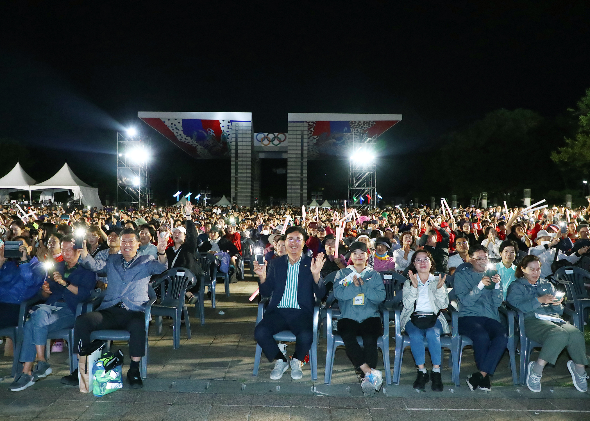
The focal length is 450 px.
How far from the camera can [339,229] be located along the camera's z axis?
5656 mm

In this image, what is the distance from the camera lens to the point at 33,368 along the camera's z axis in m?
4.04

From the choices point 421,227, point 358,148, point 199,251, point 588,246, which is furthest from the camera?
point 358,148

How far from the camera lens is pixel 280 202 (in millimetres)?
57000

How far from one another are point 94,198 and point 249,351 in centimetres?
2903

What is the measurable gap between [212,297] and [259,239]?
2925 millimetres

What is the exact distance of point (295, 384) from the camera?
393cm

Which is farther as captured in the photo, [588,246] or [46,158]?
[46,158]

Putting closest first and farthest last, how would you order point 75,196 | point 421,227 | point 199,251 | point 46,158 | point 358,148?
point 199,251 → point 421,227 → point 75,196 → point 358,148 → point 46,158

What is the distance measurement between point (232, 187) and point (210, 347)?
1433 inches

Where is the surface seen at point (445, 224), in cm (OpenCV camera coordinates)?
(391, 36, 1165)

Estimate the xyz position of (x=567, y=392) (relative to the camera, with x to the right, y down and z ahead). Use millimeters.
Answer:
(2270, 1514, 3742)

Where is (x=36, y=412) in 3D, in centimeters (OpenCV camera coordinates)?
(-189, 148, 328)

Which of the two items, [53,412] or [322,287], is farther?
[322,287]

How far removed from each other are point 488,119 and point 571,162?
10126 millimetres

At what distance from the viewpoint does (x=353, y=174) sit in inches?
1362

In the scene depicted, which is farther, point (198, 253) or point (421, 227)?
point (421, 227)

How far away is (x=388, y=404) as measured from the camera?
3.54m

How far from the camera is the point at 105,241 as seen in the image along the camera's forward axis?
316 inches

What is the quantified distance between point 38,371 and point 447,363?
12.6ft

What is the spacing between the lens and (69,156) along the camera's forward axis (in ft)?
202

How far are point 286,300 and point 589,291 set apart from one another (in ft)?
13.1

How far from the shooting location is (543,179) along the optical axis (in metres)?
32.5
